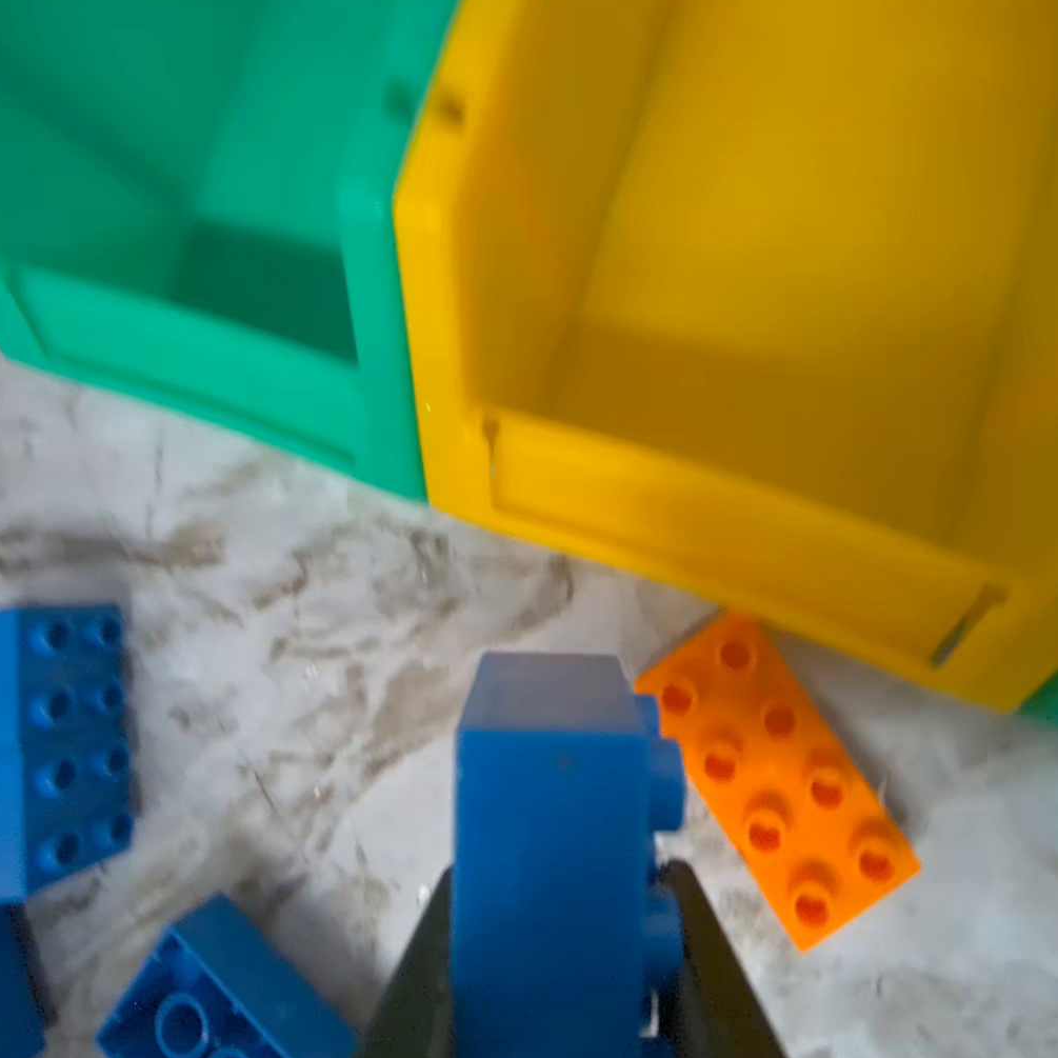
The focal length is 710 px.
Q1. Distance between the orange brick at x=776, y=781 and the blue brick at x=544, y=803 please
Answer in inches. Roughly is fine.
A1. My estimate is 4 in.

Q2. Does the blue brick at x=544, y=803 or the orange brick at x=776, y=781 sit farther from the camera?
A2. The orange brick.

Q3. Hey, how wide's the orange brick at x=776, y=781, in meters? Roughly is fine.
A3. 0.03 m

